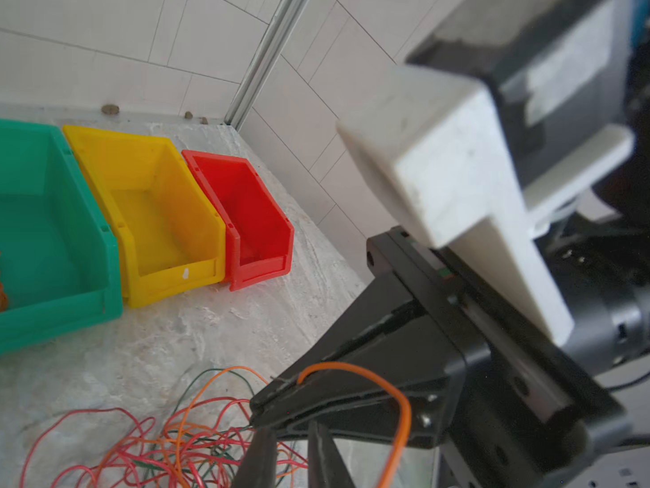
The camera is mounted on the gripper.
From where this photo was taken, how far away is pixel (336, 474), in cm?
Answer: 6.7 centimeters
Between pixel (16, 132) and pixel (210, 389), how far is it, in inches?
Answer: 11.2 inches
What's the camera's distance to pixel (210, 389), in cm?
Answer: 29.3 centimeters
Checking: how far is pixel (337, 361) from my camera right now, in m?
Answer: 0.119 meters
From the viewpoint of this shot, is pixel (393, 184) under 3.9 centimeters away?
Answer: no
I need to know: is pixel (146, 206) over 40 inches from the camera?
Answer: no
